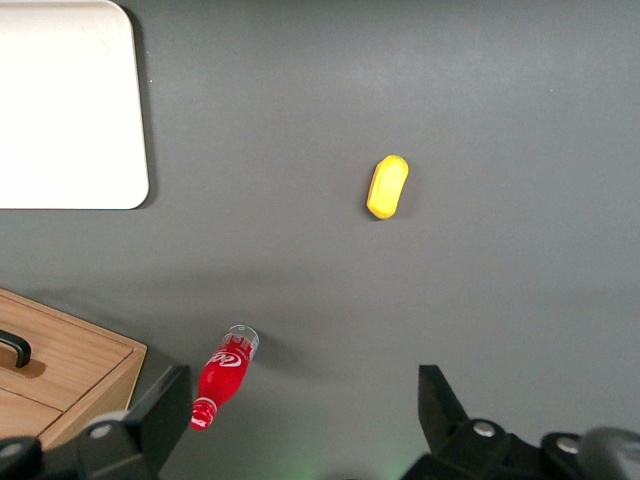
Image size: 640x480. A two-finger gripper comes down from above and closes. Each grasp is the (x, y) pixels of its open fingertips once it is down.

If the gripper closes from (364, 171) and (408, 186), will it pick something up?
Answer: Yes

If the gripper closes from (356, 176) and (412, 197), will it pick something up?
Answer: Yes

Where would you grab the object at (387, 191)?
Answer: [[363, 179], [404, 191]]

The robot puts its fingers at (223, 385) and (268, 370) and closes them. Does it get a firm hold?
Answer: No

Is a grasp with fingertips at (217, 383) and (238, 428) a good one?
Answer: No

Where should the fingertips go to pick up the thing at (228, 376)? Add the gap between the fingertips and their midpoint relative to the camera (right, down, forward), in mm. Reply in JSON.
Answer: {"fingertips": [[196, 390], [225, 412]], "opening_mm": 42, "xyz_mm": [-130, 184, 438]}

